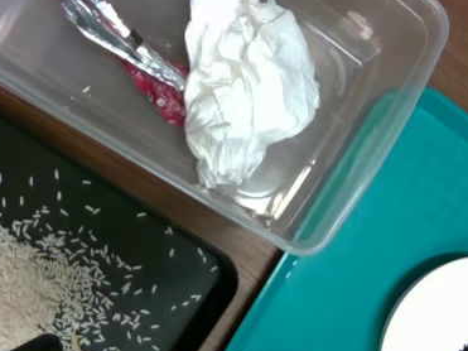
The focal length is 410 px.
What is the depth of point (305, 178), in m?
0.35
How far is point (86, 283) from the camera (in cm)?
32.5
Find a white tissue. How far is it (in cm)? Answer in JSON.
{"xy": [252, 86], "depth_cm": 29.4}
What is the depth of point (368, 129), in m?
0.34
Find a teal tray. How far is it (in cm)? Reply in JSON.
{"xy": [459, 200], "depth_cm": 38.5}
